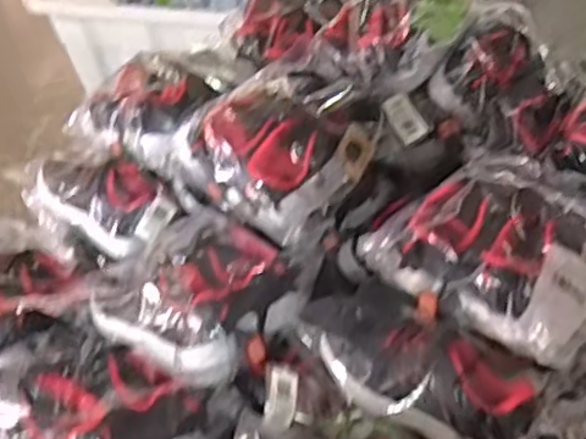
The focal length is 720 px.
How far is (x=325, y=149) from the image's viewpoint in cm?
69.3

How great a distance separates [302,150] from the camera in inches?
26.91

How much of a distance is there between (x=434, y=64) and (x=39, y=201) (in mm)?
478

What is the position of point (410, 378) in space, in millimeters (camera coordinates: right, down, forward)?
(97, 131, 591)

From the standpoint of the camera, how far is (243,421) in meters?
0.585

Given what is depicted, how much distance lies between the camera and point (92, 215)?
78.0 cm

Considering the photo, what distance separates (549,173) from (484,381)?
0.812 feet

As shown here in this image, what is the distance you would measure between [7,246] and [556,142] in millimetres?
601

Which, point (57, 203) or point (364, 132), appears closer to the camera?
point (364, 132)

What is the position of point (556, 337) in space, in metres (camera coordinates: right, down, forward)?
(0.203, 0.091, 0.556)

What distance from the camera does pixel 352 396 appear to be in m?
0.603

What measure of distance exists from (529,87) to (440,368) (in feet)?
1.183

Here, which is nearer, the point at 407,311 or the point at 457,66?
the point at 407,311

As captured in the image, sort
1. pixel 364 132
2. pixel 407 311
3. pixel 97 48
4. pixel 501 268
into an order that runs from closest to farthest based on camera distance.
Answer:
pixel 501 268 < pixel 407 311 < pixel 364 132 < pixel 97 48

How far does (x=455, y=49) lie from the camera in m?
0.783

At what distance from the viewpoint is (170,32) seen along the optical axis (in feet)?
5.406

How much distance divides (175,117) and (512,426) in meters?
0.468

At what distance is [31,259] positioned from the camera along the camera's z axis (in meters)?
0.724

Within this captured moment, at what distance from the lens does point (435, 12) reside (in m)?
0.753

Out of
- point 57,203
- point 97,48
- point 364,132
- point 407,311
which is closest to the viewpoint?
point 407,311

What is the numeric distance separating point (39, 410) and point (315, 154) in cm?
33.1

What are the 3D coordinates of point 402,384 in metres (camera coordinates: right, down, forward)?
(0.090, 0.136, 0.593)

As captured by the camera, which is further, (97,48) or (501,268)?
(97,48)
